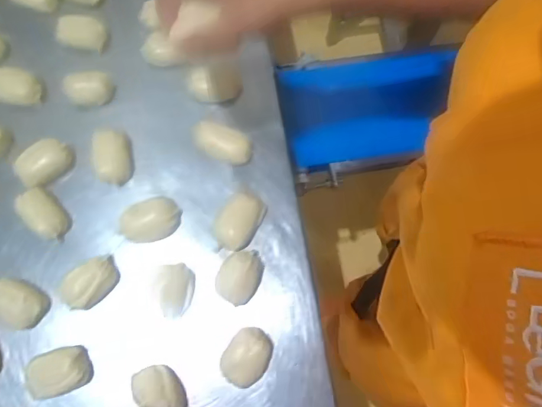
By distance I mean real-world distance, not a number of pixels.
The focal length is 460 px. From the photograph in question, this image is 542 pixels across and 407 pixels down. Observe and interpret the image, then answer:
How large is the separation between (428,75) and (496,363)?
1.883 feet

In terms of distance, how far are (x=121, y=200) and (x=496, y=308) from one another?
1.491ft

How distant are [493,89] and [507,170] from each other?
0.159 ft

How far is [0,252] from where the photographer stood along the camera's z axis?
0.508 metres

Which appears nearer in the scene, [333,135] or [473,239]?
[473,239]

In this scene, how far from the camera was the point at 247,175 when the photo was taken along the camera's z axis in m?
0.543

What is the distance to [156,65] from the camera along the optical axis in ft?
1.863

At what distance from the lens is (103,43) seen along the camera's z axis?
1.892 feet

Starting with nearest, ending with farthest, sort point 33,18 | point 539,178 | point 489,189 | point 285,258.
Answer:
point 539,178, point 489,189, point 285,258, point 33,18

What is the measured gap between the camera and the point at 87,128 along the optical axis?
57.2 cm

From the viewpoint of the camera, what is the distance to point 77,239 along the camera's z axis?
53.1 cm

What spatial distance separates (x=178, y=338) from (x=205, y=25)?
1.043ft

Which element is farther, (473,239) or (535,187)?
(473,239)

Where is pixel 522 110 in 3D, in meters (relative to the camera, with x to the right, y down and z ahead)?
(0.114, -0.042, 0.208)

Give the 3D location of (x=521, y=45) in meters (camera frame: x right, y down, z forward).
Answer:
(0.125, -0.079, 0.229)

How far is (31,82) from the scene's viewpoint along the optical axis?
55.5 cm

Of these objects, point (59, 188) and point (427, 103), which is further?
point (427, 103)

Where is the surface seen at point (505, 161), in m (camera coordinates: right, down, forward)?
(0.107, -0.019, 0.209)

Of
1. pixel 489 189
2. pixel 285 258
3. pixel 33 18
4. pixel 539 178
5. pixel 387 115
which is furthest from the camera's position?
pixel 387 115

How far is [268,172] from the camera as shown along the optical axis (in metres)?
0.556

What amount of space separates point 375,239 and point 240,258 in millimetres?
981

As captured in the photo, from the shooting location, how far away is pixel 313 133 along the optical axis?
0.660 meters

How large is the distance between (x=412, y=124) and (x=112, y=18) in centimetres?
46.0
